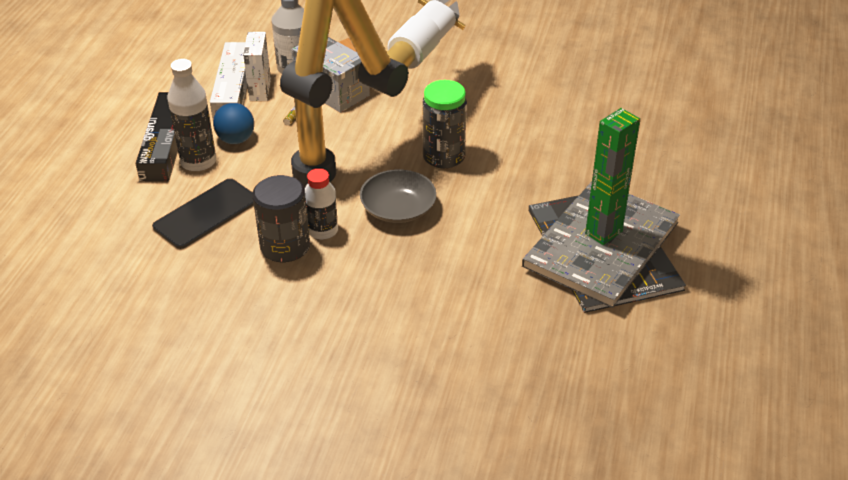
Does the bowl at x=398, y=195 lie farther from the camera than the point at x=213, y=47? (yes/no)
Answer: no
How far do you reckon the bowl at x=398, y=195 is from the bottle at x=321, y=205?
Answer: It comes to 0.16 m.
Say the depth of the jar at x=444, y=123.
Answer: Close to 1.70 m.
